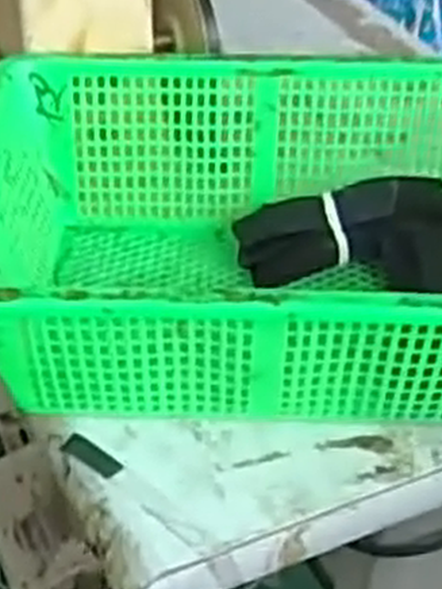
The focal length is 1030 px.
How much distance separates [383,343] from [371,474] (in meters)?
0.086

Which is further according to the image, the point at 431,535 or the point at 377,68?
the point at 431,535

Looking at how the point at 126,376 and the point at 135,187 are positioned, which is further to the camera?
the point at 135,187

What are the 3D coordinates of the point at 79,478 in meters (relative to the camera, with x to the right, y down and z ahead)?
(-0.087, 0.113, 0.621)

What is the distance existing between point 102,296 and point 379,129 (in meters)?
0.326

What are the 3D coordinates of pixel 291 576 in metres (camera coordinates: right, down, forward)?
(0.101, 0.404, 1.450)

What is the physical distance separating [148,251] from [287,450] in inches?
9.00

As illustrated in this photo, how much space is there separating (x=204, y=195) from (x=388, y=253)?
5.83 inches

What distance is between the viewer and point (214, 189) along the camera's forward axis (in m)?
0.799

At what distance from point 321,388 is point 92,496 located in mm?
152

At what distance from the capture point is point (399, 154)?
2.600 feet

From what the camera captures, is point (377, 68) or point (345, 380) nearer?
point (345, 380)

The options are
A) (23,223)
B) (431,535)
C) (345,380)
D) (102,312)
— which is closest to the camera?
(102,312)

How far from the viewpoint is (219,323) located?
56.7cm

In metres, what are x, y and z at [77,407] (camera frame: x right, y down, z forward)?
(-0.089, 0.070, 0.636)

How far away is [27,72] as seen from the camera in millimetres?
755

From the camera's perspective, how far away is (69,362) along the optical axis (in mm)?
599

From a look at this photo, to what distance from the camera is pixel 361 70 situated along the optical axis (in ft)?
2.501

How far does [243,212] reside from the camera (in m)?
0.804

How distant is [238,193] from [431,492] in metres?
0.289

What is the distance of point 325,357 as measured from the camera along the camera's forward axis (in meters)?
0.589

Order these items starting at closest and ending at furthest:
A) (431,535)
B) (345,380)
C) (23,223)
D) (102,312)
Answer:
(102,312) < (345,380) < (23,223) < (431,535)

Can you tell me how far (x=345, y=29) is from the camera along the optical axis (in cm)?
113.3
